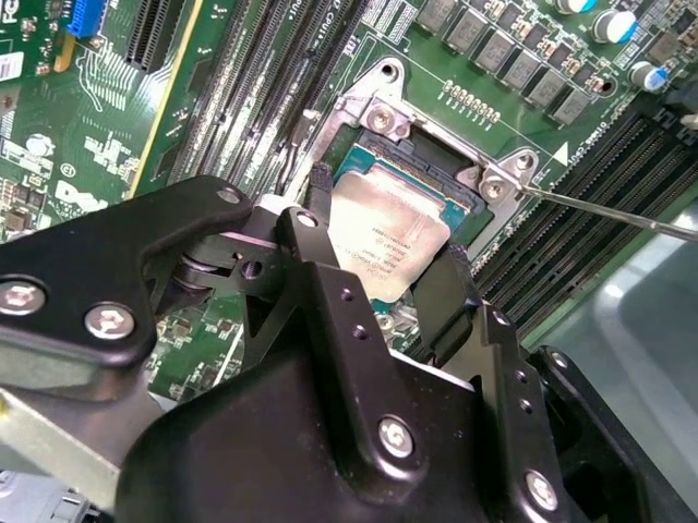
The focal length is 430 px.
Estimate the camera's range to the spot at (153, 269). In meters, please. 0.081
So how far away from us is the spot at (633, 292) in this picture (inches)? 6.6
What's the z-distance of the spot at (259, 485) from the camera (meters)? 0.053
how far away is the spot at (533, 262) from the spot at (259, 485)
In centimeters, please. 14.5
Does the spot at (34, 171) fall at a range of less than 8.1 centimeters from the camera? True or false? False
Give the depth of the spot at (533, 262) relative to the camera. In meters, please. 0.168
